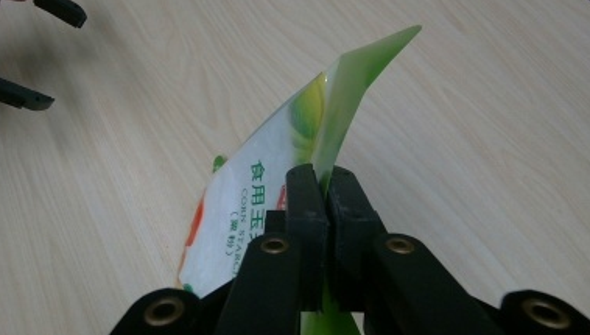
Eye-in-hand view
Question: Estimate depth: the spot at (221,50). Report lengths in metres.
Answer: 0.334 m.

Question: How much is the distance from the spot at (119,190) to the spot at (453,36)? Report lengths in metres.
Answer: 0.341 m.

Question: What's the 3D distance the spot at (221,50) to the spot at (11,331)? Report lengths in metres.
Answer: 0.300 m.

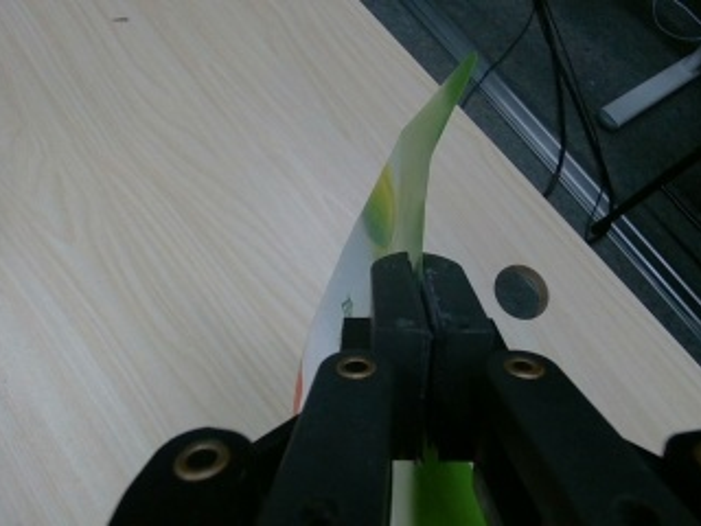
Question: Estimate depth: the spot at (272,231). Report lengths in metres.
Answer: 0.409 m.

Question: How much is the distance from the spot at (478,169) to the spot at (69,435)? Report lengths in metres.
Answer: 0.398 m.

Question: What's the 3D distance the spot at (272,231) to the spot at (84,428)? Report lengths in metres.
Answer: 0.200 m.

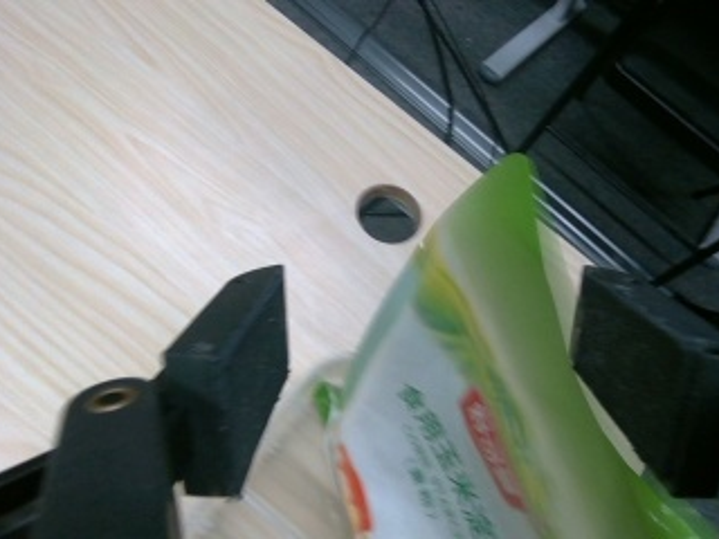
Question: Estimate depth: the spot at (428,212). Report lengths in metres.
Answer: 0.370 m.

Question: How much is the distance from the spot at (90,337) to the spot at (598,297)? Report lengths in metres.
Answer: 0.290 m.

Question: What's the 3D distance the spot at (423,192) to the spot at (428,212)? Report lengths in metres.
Answer: 0.018 m.

